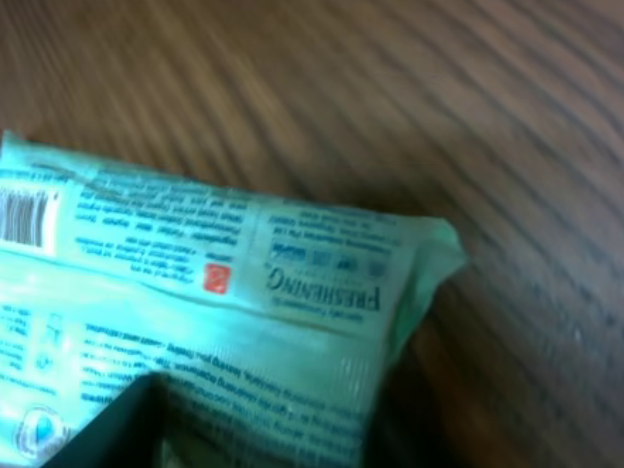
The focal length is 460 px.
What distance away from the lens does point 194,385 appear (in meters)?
0.084

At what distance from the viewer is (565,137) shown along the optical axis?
0.102 m

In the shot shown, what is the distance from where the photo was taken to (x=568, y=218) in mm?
101

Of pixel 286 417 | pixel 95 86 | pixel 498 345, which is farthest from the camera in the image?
pixel 95 86

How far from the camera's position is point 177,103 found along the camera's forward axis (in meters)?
0.120

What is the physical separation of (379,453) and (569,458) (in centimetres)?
4.6

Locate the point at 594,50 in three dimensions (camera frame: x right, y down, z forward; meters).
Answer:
(0.058, -0.038, 0.103)

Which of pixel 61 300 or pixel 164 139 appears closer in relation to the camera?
pixel 61 300

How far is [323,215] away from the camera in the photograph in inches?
3.49

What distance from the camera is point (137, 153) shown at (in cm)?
12.1

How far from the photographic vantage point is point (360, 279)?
0.271 ft

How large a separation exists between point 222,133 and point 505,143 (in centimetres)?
6.6

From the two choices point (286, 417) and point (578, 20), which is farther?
point (578, 20)

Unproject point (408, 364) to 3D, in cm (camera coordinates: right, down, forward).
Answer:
(2.1, 2.9, 10.5)

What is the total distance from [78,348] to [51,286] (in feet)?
0.050

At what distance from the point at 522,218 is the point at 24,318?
11.0 centimetres

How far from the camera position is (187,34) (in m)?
0.121

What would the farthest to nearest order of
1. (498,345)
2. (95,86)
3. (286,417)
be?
(95,86) → (498,345) → (286,417)

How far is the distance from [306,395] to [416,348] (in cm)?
3.4

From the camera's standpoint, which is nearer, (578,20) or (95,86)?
(578,20)

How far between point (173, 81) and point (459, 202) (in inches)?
3.12

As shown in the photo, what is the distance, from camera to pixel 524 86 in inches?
4.12

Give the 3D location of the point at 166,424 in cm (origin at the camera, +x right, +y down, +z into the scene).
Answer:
(-2.8, 3.7, 8.5)
